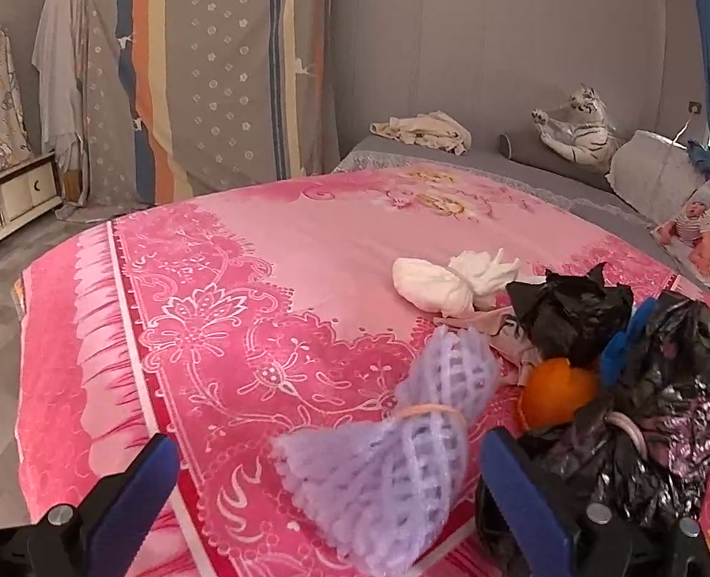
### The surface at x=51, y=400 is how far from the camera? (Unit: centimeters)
17 cm or so.

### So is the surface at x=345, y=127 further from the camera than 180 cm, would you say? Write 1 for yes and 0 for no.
1

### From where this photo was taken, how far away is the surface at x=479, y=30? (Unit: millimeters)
Roughly 1811 mm from the viewpoint.

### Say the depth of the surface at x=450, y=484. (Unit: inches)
The surface at x=450, y=484 sits about 5 in away.

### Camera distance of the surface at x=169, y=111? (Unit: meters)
That's 1.80 m.

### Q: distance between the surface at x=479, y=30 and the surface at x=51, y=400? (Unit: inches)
approx 99 in

